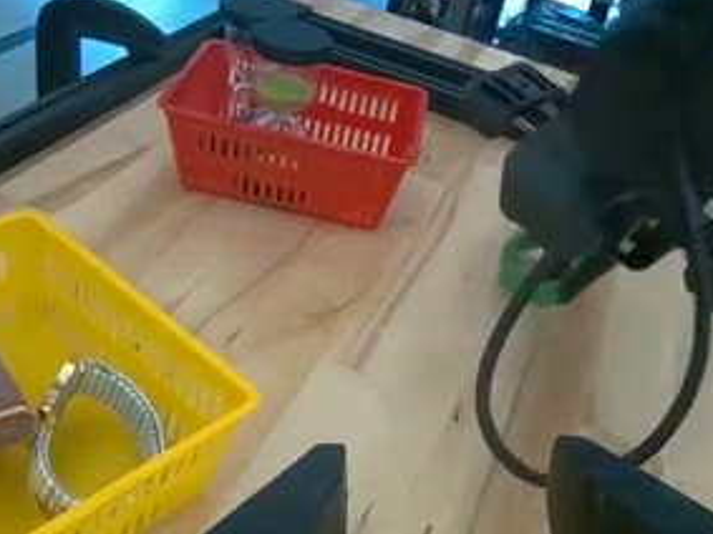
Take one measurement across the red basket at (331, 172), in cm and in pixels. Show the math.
Physical span: about 15.0 cm
Edges: (158, 104), (414, 162)
Apparent span = sqrt((414 - 158)^2 + (162 - 104)^2) = 262 px
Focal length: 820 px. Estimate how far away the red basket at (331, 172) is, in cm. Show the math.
Distance from the camera = focal length * physical span / apparent span = 820 * 15.0 / 262 = 46.9 cm
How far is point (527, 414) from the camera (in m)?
0.412
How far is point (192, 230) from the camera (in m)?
0.473
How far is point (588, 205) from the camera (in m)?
0.348
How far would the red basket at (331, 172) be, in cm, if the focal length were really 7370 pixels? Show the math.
Distance from the camera = focal length * physical span / apparent span = 7370 * 15.0 / 262 = 421.9 cm
